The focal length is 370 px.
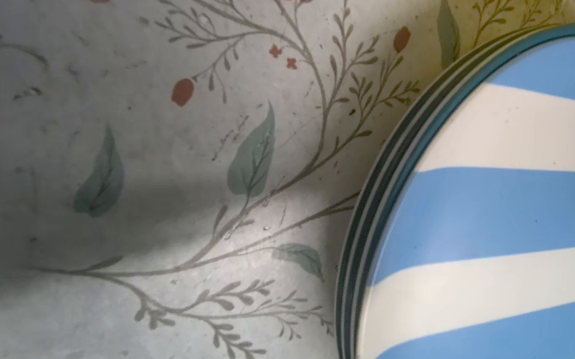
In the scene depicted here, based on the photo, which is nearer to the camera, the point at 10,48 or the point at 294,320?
the point at 10,48

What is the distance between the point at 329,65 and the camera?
13.5 cm

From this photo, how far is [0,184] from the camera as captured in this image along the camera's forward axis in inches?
4.69

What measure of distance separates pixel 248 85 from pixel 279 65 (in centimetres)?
1.2

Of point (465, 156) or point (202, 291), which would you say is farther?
point (202, 291)

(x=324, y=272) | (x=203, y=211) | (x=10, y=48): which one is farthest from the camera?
(x=324, y=272)

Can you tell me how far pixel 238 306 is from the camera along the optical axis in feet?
0.490

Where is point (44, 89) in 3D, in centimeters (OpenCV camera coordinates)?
(-6.4, -2.3, 11.6)

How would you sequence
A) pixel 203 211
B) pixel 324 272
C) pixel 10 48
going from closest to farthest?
pixel 10 48, pixel 203 211, pixel 324 272

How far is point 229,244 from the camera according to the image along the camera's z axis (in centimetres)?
14.2

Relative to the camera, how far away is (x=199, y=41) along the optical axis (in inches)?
4.83

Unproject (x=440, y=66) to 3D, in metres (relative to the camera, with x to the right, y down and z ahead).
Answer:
(0.066, -0.046, 0.148)

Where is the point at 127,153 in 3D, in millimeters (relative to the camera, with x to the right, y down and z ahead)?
(-47, -7, 126)

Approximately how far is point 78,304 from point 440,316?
0.420 feet

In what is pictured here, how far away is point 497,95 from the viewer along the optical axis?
0.378 ft

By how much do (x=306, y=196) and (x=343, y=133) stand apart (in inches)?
1.08

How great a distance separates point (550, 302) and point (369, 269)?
116 millimetres

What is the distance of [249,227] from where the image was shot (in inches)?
5.61

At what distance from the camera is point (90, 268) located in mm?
131

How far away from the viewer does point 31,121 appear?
0.117 metres

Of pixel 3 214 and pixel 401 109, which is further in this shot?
pixel 401 109

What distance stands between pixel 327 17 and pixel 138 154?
0.076m

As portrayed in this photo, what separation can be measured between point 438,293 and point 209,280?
0.289ft
